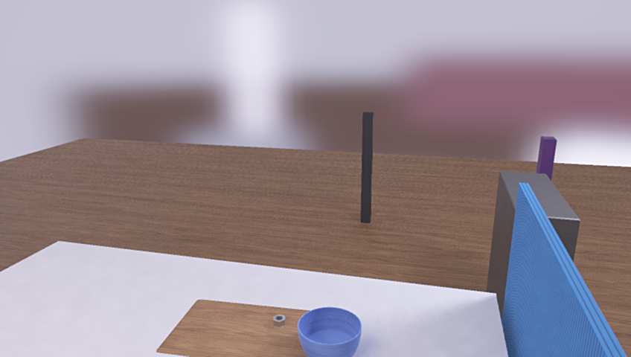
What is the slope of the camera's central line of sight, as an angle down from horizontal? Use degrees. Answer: 17
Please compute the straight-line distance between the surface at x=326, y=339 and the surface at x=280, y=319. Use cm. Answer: 13
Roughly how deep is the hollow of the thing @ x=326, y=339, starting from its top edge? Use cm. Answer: 5
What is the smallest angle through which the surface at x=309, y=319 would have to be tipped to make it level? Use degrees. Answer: 83
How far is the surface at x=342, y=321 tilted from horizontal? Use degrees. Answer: 78
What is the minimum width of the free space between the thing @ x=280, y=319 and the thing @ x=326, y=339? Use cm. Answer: 6
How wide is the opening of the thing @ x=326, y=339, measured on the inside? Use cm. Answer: 13
